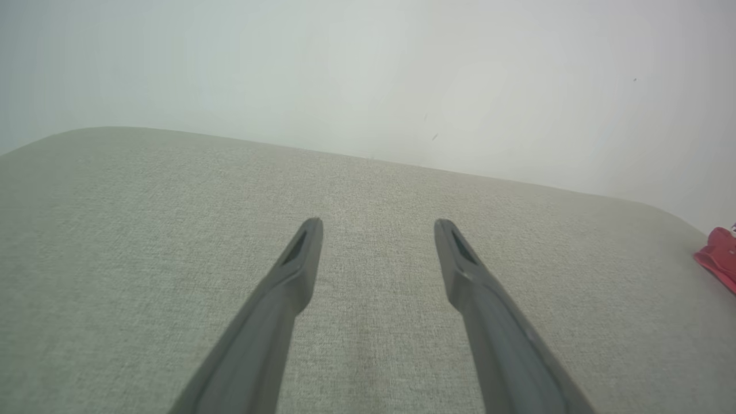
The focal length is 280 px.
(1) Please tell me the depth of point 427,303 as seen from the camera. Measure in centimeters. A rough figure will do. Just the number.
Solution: 19
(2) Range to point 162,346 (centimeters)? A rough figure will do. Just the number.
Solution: 14
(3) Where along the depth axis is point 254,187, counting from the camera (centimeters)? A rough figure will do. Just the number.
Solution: 27
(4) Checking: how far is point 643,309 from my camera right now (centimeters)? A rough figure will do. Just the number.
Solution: 24
